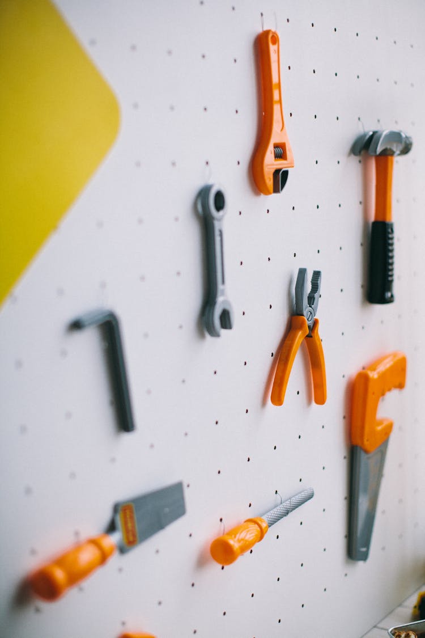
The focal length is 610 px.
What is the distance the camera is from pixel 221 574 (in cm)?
76

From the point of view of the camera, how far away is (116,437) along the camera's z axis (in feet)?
2.01

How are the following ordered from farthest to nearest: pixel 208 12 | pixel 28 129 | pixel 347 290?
pixel 347 290 → pixel 208 12 → pixel 28 129

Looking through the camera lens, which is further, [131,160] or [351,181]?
[351,181]

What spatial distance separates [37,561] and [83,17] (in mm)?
488

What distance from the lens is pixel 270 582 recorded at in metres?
0.84

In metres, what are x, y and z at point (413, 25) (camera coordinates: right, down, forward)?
(0.34, -0.49, 1.03)

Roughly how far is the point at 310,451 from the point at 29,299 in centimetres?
52

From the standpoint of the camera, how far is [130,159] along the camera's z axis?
23.5 inches

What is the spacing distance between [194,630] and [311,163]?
0.61 metres

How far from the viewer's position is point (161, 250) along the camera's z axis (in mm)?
637

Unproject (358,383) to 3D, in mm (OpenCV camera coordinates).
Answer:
(229, 100, 962)

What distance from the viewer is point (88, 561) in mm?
552

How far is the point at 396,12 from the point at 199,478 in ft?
2.59

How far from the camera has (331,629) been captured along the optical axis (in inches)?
38.9

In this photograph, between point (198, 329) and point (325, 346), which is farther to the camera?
point (325, 346)

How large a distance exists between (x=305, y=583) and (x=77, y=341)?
0.57 meters

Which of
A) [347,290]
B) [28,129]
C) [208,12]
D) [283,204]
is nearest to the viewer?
[28,129]

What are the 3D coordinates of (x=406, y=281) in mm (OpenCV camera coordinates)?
(345, -66, 1090)

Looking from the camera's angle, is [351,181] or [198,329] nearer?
[198,329]

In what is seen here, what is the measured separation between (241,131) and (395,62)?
16.8 inches

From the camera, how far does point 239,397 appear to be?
76cm

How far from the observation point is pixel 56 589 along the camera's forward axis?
1.72 feet
